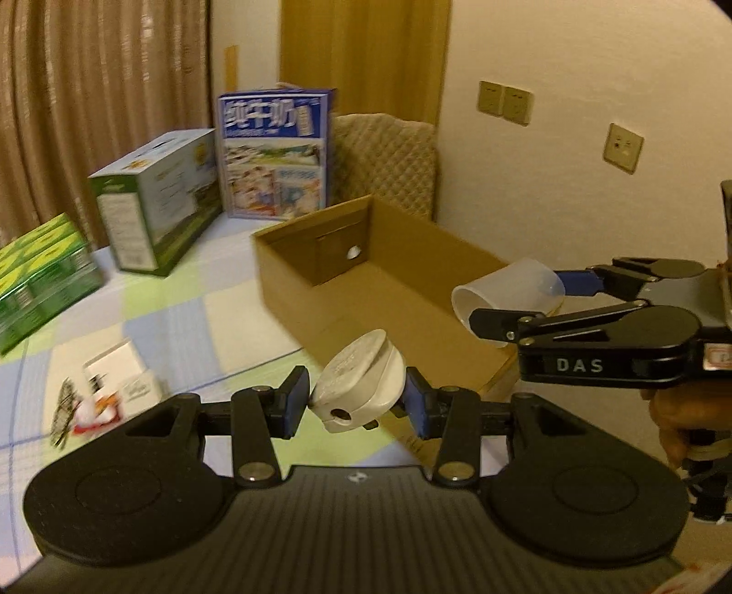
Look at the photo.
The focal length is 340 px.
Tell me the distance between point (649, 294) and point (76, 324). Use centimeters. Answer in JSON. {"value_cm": 70.1}
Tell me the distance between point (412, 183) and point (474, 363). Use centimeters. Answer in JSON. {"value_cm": 62.3}
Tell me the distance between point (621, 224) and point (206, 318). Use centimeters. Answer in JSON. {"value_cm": 84.7}
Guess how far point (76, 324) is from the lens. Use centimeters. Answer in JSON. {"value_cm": 43.3}
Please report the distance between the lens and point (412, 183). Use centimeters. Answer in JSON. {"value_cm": 91.9}
